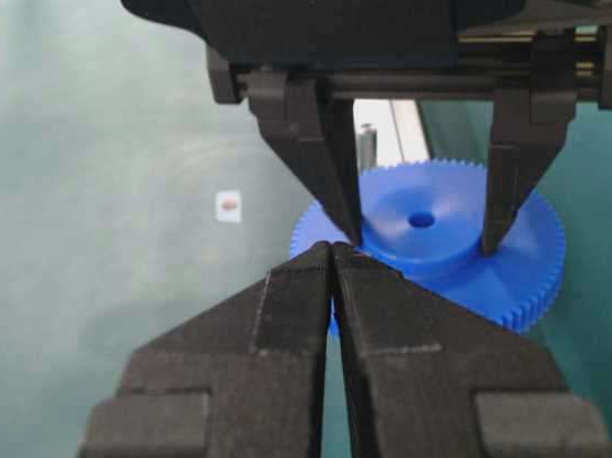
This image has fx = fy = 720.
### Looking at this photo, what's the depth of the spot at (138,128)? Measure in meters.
0.575 m

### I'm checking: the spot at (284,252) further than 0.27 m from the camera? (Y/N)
Y

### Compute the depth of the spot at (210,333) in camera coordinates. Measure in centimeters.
10.2 cm

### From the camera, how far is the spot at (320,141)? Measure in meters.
0.275 m

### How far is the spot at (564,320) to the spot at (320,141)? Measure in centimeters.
21.6 cm

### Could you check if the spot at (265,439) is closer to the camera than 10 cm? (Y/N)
Y

